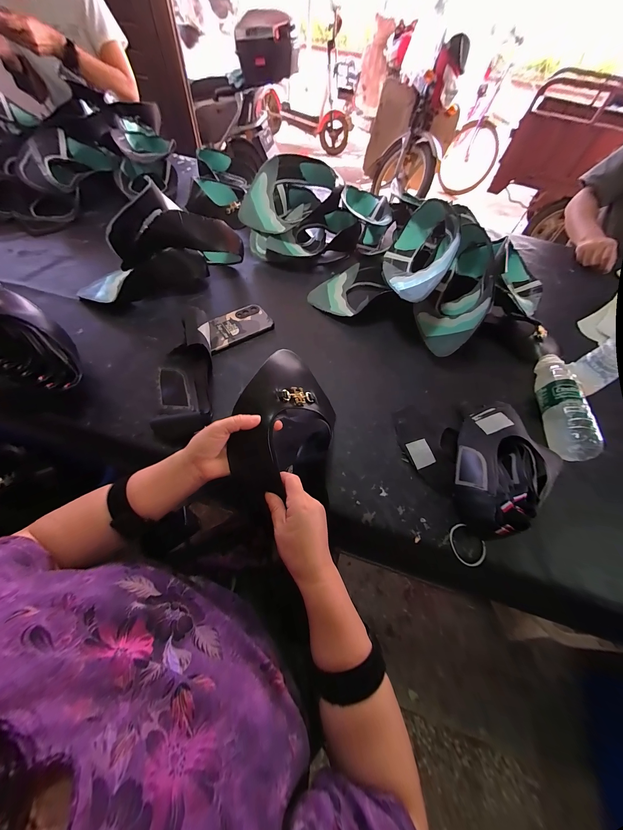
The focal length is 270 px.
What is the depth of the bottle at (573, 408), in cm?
48.6
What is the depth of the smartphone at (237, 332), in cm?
53.9
